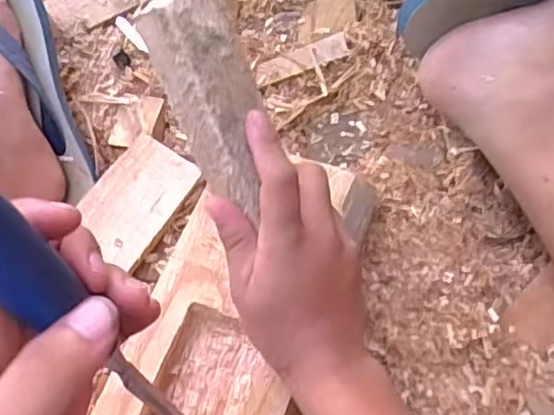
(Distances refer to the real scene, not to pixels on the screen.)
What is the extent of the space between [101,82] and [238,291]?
310mm

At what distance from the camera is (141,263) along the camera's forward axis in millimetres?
508

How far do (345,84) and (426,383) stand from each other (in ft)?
0.814

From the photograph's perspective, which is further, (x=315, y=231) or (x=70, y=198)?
(x=70, y=198)

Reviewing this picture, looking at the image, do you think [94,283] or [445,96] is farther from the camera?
[445,96]

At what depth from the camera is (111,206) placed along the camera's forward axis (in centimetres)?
51.4

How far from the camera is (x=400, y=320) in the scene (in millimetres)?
455

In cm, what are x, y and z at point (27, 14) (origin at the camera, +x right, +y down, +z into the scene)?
(-20.7, -16.1, 51.7)

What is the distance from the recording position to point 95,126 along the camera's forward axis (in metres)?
0.558

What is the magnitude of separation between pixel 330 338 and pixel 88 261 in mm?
156

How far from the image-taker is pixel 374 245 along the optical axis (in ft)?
1.586

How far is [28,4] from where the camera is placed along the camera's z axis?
0.516 meters

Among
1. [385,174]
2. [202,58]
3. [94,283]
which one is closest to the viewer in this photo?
[94,283]

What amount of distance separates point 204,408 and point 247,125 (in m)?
0.194

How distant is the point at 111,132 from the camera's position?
563mm

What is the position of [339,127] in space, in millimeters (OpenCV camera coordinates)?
(52, -66, 528)

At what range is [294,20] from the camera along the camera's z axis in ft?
1.914

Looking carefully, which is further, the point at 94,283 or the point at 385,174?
the point at 385,174

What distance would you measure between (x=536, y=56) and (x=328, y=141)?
16.8cm

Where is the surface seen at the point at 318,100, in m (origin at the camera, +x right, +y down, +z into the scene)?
(0.035, -0.090, 0.535)

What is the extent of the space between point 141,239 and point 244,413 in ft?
0.576

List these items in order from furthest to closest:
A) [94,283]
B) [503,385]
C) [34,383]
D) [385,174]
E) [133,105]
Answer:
[133,105], [385,174], [503,385], [94,283], [34,383]

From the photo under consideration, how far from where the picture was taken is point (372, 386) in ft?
1.090
